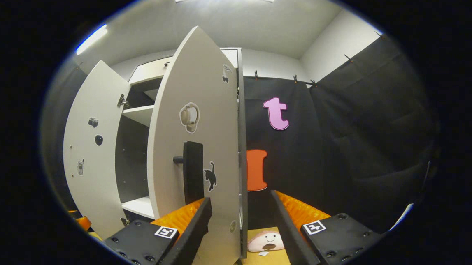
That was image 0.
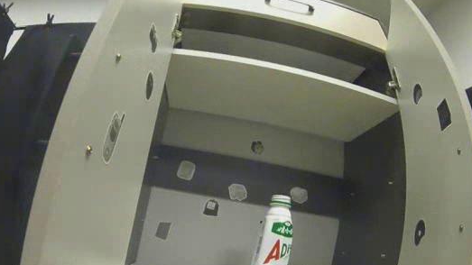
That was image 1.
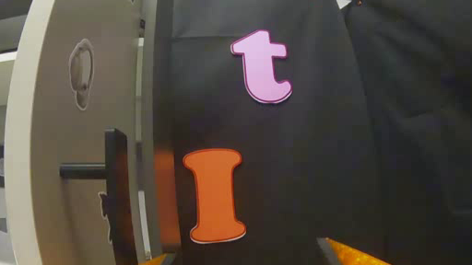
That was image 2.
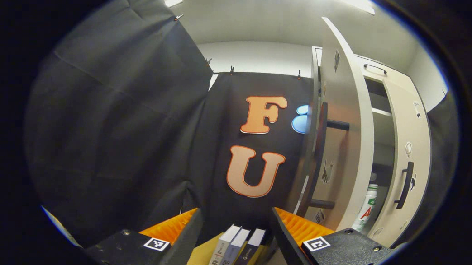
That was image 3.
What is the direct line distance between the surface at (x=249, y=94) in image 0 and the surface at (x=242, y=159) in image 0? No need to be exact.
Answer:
742 mm
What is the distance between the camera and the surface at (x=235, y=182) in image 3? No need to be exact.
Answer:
788 mm
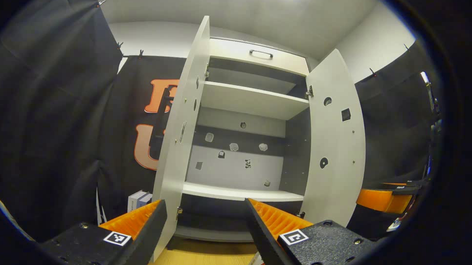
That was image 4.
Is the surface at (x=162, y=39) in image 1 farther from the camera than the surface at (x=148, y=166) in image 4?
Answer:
no
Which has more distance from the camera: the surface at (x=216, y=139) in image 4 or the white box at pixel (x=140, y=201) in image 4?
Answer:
the surface at (x=216, y=139) in image 4
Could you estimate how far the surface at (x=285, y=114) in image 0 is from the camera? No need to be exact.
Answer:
907 mm
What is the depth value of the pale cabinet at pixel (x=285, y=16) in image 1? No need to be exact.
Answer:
598 mm
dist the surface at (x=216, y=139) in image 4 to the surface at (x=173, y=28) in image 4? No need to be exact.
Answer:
2231 mm
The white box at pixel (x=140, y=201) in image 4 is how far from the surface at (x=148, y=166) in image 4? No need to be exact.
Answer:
469 mm
